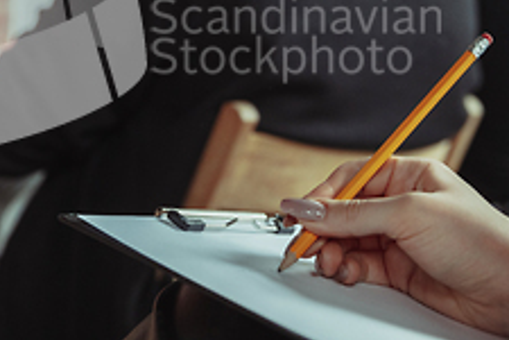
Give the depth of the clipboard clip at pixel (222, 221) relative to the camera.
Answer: 0.82 m
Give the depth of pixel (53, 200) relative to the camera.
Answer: 1.39 m
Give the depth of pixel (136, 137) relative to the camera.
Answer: 1.34 m
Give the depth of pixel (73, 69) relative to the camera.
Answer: 1.27 m
